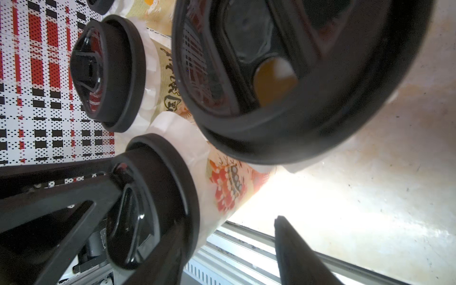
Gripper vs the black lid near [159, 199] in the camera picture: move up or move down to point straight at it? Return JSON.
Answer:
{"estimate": "up"}
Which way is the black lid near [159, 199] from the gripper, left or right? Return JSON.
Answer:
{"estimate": "left"}
